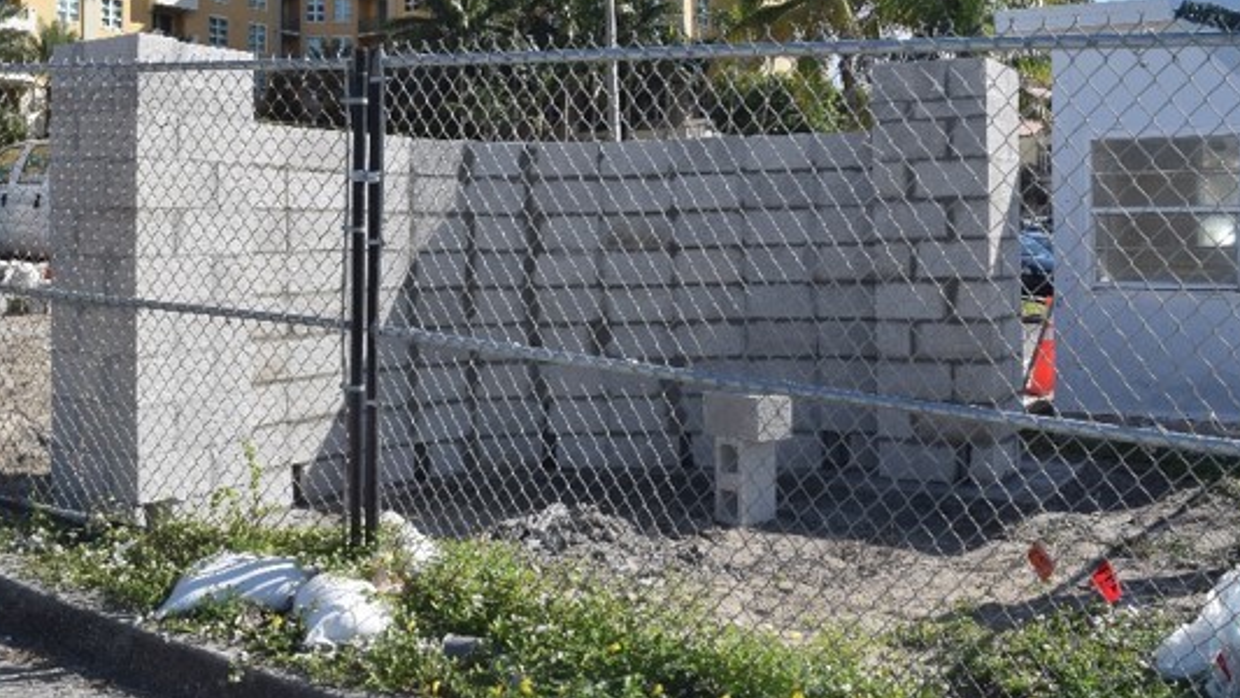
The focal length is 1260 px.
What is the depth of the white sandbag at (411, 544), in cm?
445.7
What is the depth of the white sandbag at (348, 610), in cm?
385.2
